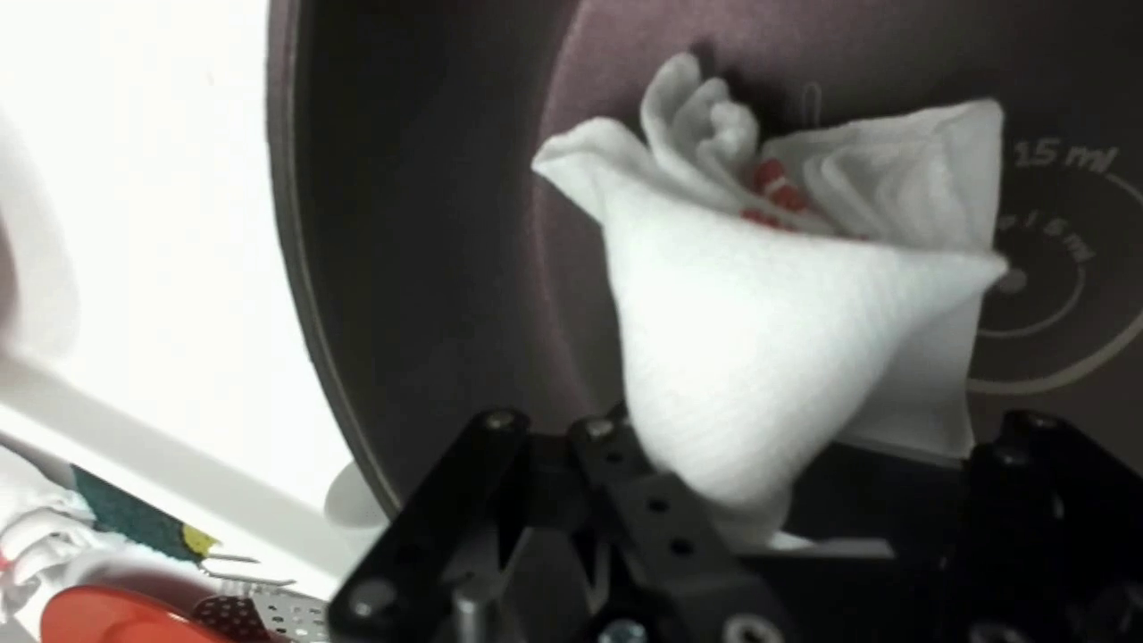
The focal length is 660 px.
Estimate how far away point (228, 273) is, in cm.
24.1
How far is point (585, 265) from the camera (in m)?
0.19
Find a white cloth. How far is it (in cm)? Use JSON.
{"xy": [783, 315], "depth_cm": 11.0}
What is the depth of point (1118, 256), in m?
0.14
